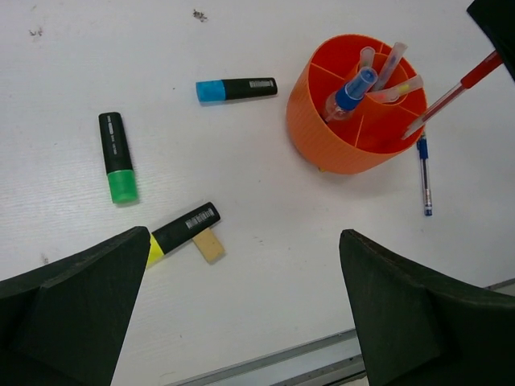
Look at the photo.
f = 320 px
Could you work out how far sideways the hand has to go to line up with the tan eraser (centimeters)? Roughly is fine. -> 5 left
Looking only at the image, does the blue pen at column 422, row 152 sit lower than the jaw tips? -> no
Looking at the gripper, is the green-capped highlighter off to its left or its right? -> left
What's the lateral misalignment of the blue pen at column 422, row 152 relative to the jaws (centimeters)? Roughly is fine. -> 25 right
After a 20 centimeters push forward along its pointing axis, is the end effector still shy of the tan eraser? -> no
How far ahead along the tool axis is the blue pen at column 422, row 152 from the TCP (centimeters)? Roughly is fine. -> 25
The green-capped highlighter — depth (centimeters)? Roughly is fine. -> 34
